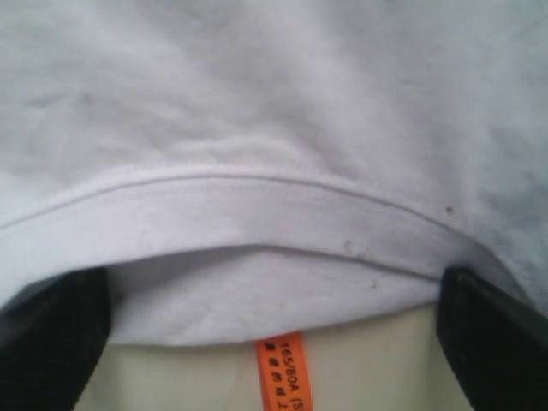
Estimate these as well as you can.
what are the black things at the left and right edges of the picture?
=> probably the gripper's fingers
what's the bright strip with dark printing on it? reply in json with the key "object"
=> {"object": "size tag"}
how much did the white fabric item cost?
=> can't tell from the photo
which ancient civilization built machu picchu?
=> the inca
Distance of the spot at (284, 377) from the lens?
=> 119 millimetres.
